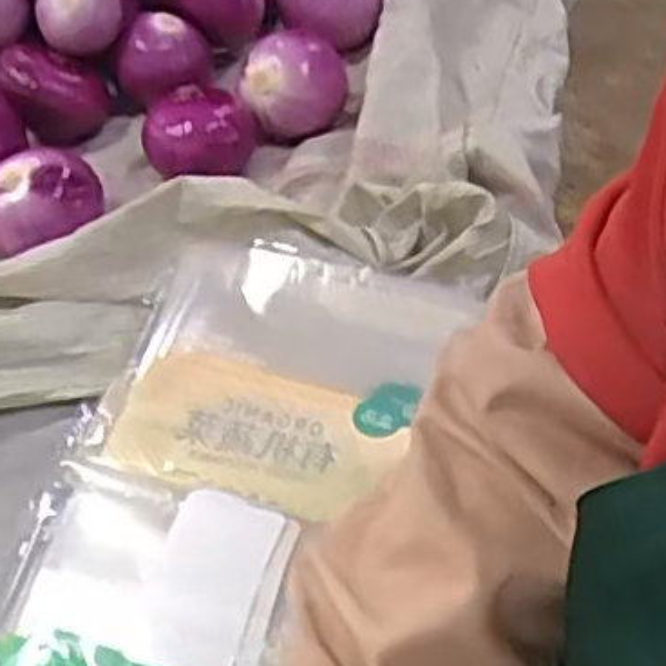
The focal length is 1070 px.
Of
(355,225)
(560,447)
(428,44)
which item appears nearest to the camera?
(560,447)

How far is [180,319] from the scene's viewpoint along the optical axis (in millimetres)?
701

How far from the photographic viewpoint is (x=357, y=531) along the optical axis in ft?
1.441

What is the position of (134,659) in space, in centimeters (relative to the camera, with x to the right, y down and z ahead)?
(-10.3, 17.0, 56.0)

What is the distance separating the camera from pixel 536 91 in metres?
0.784

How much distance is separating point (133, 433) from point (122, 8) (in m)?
0.385

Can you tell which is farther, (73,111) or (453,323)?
(73,111)

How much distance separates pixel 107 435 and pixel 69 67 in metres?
0.314

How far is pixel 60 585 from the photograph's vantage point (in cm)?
58.9

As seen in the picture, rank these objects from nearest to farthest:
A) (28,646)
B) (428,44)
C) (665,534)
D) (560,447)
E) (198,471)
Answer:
1. (665,534)
2. (560,447)
3. (28,646)
4. (198,471)
5. (428,44)

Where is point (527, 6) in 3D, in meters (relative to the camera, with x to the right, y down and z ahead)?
(0.156, -0.262, 0.855)

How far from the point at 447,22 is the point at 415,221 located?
18.5 cm

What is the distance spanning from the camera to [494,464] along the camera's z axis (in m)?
0.393

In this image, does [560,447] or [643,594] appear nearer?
[643,594]

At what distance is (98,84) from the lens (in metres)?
0.849

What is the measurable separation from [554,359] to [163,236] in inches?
15.68

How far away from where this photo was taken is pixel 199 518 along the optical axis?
60.3 centimetres

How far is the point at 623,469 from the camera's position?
1.272 ft

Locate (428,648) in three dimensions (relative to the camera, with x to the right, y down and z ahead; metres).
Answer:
(0.034, 0.112, 0.377)

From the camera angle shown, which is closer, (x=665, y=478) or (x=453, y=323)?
(x=665, y=478)

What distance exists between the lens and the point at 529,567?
1.263ft

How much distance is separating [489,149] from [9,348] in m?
0.338

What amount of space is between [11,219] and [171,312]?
5.01 inches
